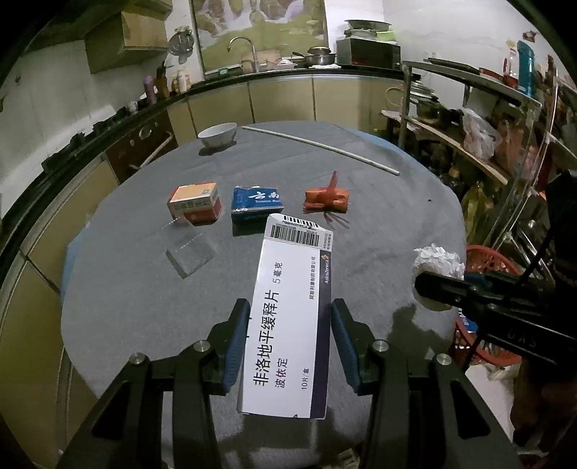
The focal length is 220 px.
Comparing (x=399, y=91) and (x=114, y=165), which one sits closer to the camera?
(x=114, y=165)

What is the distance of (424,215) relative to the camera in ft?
1.021

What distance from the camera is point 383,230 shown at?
300 millimetres

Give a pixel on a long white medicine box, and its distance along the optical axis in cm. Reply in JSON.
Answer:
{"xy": [292, 318], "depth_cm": 11.6}

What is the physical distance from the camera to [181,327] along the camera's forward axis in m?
0.227

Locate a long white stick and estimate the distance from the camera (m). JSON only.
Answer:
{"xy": [321, 146], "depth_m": 0.510}

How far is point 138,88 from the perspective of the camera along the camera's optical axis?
1210 mm

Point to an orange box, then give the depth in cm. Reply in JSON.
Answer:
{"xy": [194, 204], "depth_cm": 32.8}

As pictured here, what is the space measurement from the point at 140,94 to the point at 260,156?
1799 mm

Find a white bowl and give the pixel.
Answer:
(217, 134)

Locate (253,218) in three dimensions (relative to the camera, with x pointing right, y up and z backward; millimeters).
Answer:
(-49, 42, -317)

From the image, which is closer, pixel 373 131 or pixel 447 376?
pixel 447 376

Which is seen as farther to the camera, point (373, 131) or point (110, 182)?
point (373, 131)

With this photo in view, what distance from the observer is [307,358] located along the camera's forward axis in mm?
106

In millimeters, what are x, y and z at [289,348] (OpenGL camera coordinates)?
(1, -53, -107)

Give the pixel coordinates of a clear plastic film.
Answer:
[189,253]

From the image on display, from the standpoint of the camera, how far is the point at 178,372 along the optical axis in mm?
63

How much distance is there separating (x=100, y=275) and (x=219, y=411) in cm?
32.0

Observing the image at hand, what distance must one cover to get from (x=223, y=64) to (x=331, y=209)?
2.009m

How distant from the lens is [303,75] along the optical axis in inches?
45.10

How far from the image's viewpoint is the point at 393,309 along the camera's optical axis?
0.217 metres

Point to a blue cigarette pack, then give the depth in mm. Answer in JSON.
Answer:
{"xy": [255, 202], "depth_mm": 308}

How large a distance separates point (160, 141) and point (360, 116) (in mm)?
1341
